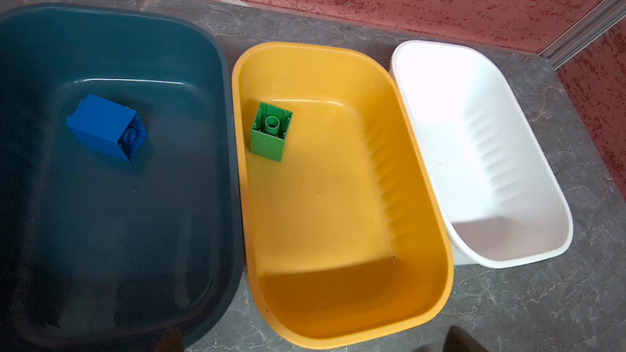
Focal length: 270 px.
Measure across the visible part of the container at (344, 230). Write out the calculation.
True span ≈ 24.5 cm
Opposite edges: (315, 45), (362, 341)
Span in the image = √((362 - 315)² + (341 - 45)²) = 300 px
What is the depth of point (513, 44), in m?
0.525
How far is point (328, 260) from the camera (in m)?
0.253
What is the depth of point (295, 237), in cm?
25.2
